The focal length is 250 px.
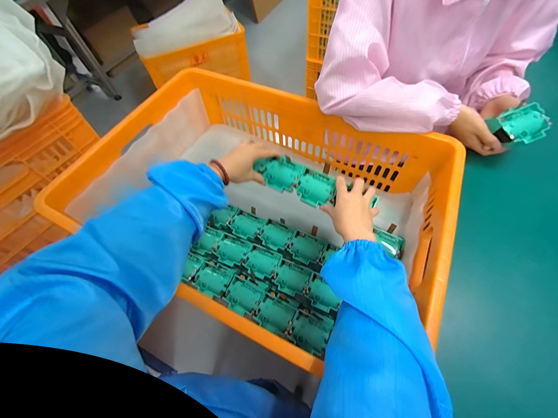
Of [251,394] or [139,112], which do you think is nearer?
[251,394]

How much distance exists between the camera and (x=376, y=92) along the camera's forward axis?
0.447m

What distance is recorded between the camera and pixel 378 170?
0.593m

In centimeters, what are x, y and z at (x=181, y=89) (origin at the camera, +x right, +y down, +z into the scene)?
(-24.2, -29.8, 61.3)

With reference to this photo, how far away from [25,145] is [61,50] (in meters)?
2.069

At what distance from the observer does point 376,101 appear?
1.461 ft

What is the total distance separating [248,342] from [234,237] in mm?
659

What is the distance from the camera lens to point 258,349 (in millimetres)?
1012

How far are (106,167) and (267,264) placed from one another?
1.310ft

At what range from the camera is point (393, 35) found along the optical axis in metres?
0.460

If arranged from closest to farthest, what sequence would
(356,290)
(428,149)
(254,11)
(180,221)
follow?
(356,290) → (180,221) → (428,149) → (254,11)

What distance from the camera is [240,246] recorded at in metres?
0.562

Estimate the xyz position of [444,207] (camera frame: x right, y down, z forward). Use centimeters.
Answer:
(26.8, -0.2, 40.0)

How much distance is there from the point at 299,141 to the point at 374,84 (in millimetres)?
230

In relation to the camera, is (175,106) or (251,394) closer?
(251,394)

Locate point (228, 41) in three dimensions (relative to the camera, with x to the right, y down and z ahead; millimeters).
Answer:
(-304, -1005, 1476)

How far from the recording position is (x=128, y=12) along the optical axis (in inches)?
72.14

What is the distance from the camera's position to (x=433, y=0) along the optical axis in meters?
0.434

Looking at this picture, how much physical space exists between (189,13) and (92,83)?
3.602 feet

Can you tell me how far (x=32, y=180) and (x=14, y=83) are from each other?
0.817 feet

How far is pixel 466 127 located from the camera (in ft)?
1.509

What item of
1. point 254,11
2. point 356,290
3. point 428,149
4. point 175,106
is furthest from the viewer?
point 254,11
